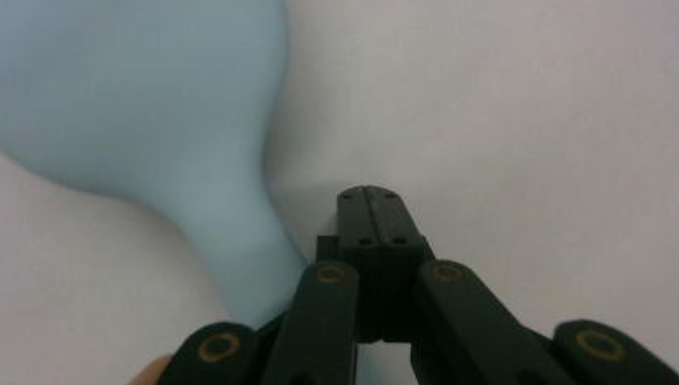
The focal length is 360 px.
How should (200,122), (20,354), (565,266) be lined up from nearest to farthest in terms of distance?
1. (200,122)
2. (20,354)
3. (565,266)

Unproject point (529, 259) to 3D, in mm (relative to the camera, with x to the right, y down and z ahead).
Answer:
(67, 24, 125)

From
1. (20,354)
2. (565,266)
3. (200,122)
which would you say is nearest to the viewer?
(200,122)

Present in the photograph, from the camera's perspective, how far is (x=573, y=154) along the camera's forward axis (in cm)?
13.0

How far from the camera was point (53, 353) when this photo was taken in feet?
0.332

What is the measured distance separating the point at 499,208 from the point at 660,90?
0.270ft

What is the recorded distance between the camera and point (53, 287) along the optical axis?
102mm

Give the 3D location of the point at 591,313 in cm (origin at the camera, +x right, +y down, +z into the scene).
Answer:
(9.0, 4.3, 12.7)

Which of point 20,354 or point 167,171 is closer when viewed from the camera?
point 167,171

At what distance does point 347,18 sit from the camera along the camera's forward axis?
0.396 ft

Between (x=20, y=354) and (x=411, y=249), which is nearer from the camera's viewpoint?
(x=411, y=249)

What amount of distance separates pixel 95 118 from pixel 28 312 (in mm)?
73

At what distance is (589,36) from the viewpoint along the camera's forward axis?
0.134 meters

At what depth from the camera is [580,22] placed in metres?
0.134

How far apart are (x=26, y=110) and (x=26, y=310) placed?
67 millimetres

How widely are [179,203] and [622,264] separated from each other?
0.150 meters

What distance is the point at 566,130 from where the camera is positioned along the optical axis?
0.427 feet

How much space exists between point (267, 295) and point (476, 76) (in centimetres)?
10.4

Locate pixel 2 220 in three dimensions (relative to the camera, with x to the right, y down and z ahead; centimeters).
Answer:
(-9.8, 0.8, 10.2)

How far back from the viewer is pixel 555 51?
13.2cm

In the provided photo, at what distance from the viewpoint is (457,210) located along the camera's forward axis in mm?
122

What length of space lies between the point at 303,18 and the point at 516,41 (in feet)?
0.255

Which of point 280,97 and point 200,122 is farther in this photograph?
point 280,97
